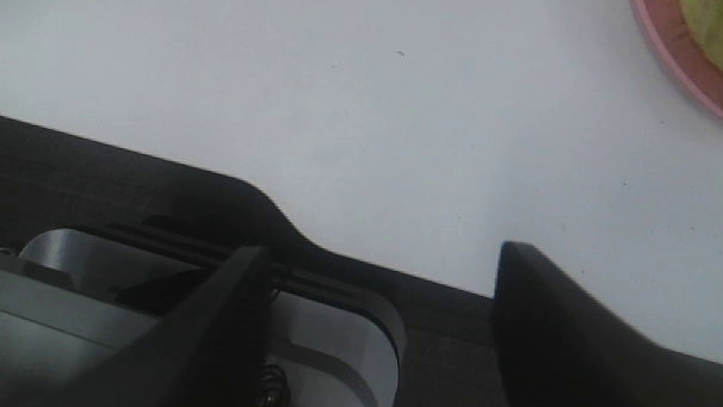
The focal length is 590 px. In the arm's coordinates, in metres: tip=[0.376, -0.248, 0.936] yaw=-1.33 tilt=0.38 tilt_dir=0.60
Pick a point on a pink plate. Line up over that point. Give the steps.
Pink plate: at (668, 50)
Where the gripper would land: (423, 191)
Error right in the picture ≈ 0.114 m
Error up in the picture ≈ 0.071 m
Picture right, in the arm's axes = (cos(yaw), sin(yaw)) = (cos(-1.33), sin(-1.33)) = (0.238, -0.971)
Picture up, in the arm's axes = (-sin(yaw), cos(yaw)) = (0.971, 0.238)
Move = error right · picture right + error up · picture up = 0.114 · (0.238, -0.971) + 0.071 · (0.971, 0.238) = (0.096, -0.094) m
Goal = tip + move = (0.376, -0.248) + (0.096, -0.094) = (0.472, -0.342) m
Length of the move = √(0.096² + (-0.094)²) = 0.134 m
Lined up before the move (within 0.02 m)? 0.134 ≥ 0.02, so no
